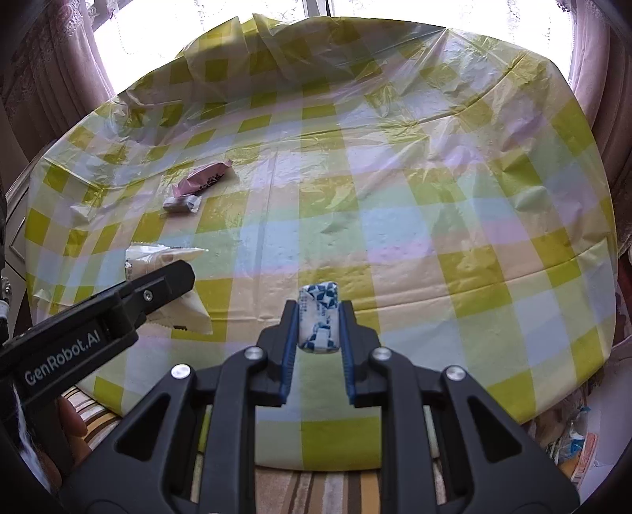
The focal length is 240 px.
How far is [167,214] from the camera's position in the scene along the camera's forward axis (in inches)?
10.33

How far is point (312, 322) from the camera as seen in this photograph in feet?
0.367

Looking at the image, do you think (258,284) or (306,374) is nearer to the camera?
(306,374)

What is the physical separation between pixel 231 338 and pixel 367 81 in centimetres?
46.3

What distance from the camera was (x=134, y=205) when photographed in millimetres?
294

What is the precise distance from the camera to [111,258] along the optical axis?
23.5 cm

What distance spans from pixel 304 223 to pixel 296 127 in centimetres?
20.2

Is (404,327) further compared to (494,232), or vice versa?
(494,232)

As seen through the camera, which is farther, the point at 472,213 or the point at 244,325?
the point at 472,213

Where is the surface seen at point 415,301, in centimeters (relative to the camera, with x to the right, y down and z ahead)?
(6.9, 4.0, 16.2)

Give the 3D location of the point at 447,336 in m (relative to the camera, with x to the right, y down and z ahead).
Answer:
(0.088, 0.062, 0.143)

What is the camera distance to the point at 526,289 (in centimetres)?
14.7

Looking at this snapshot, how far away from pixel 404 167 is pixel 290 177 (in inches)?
5.01

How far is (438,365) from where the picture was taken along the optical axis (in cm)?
13.3

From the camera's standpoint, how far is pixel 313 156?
11.04 inches

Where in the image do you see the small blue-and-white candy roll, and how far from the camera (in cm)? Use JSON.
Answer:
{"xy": [319, 322], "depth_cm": 11.1}

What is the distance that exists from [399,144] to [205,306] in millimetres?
280

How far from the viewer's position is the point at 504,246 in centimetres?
17.3
